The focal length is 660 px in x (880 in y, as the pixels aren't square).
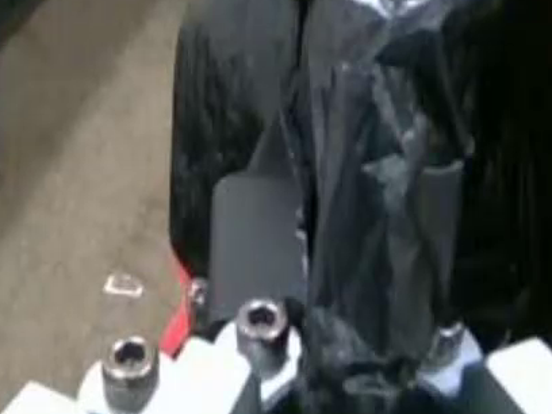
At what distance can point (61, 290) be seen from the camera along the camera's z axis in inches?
28.62

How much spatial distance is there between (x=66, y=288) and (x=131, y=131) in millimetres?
230

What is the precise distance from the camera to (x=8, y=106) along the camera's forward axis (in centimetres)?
86.1

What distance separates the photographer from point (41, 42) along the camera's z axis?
0.96m

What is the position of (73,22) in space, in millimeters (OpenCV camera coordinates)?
(-319, -218, 1007)

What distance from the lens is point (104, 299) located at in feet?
2.42

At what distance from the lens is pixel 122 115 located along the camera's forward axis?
3.011 ft

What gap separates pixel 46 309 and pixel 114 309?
7.3cm

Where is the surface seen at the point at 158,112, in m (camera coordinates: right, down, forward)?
(-0.172, -0.103, 0.947)

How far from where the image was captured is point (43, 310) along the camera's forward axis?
2.320ft

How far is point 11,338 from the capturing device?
67.7 cm

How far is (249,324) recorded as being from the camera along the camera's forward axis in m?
0.10

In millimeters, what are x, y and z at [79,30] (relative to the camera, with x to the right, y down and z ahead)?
(-309, -207, 1002)

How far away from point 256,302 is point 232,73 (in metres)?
0.04

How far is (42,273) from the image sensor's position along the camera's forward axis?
73.3cm
